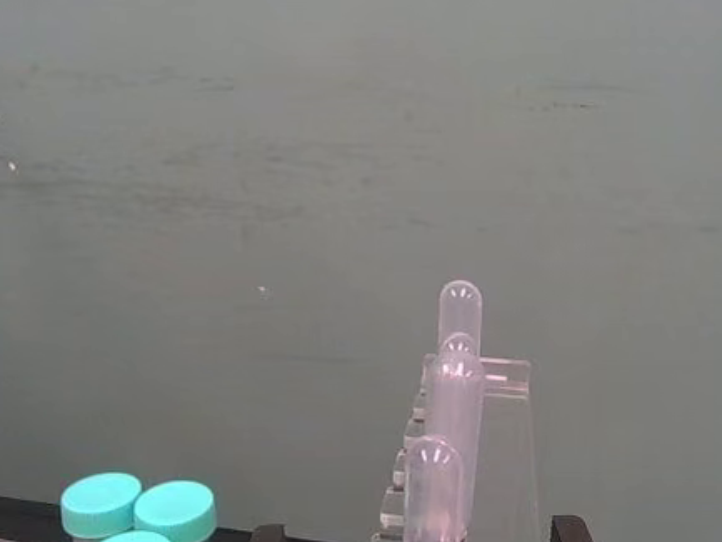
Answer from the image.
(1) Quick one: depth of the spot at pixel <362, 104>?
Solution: 715 mm
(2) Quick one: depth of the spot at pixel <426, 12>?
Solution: 673 mm
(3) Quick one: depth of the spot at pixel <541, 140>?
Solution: 681 mm
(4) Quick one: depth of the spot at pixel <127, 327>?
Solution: 859 mm
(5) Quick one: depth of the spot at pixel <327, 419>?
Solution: 838 mm
